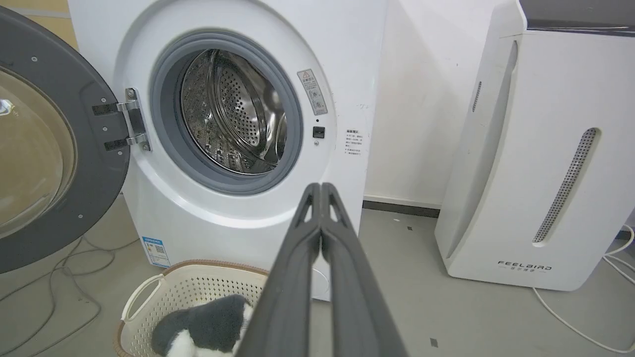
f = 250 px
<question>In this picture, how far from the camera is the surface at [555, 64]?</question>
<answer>It's 0.443 m away.</answer>
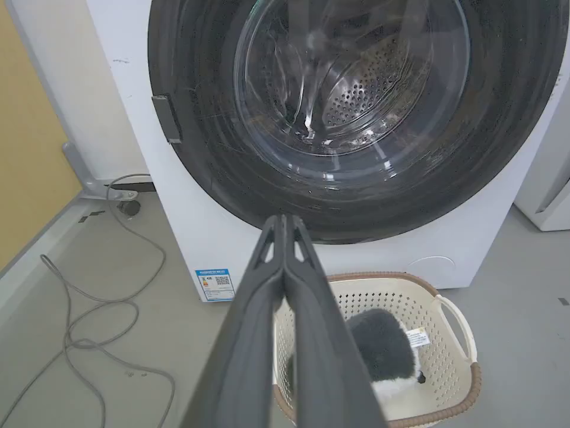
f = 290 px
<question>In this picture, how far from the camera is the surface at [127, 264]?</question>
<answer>It's 0.836 m away.</answer>
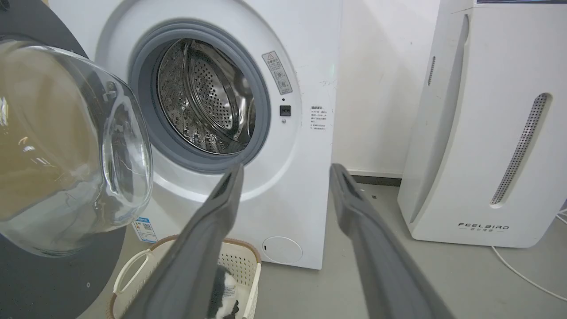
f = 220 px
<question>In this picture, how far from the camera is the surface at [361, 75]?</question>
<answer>It's 0.829 m away.</answer>
